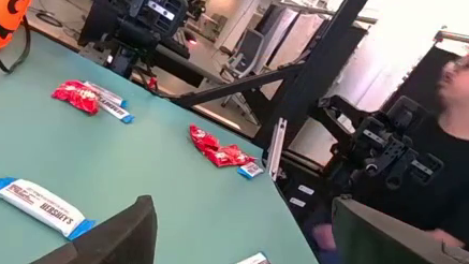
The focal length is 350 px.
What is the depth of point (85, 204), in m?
0.35
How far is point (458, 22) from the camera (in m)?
3.93
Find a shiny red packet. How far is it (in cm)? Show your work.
Location: (74, 92)
Edge pixels: (59, 86), (98, 104)
Size in the image = √((98 − 59)² + (104 − 86)²) = 43 px
Physical size ≈ 6.5 cm
Depth = focal length × physical size / size in the image = 350 × 6.5 / 43 = 52.9 cm
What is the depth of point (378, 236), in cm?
8.0
